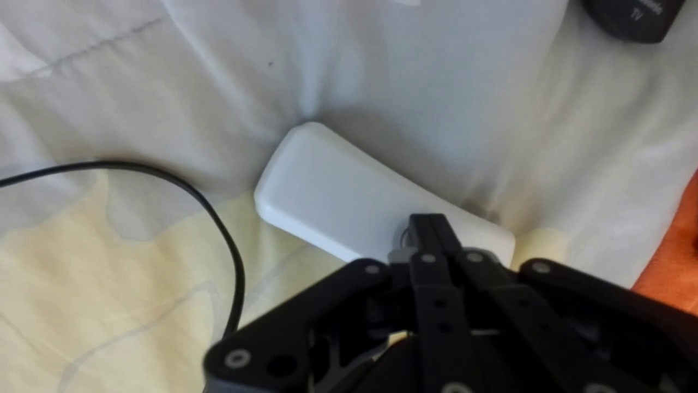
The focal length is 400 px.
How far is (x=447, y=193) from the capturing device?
198 millimetres

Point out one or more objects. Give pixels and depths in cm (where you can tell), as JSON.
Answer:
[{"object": "white remote", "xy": [349, 194], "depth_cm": 16.6}, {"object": "cord", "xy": [240, 273]}]

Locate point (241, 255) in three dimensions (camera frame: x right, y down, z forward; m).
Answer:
(-0.050, 0.026, 0.182)

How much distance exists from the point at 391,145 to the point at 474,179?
47 millimetres

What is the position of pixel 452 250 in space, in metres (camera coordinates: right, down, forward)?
(0.034, 0.018, 0.136)

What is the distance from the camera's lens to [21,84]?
0.454 ft

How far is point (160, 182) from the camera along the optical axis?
0.163 meters

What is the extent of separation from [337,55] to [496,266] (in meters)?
0.103

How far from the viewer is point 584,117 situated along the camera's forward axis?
8.07 inches

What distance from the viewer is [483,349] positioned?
0.294 ft

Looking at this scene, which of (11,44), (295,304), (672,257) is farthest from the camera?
(672,257)

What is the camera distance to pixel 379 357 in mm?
90

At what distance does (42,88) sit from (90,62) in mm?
19

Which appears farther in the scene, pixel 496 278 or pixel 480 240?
pixel 480 240

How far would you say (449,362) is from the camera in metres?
0.075

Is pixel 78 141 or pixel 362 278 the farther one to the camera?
pixel 78 141

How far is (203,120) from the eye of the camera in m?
0.161

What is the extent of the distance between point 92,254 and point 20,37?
0.272ft
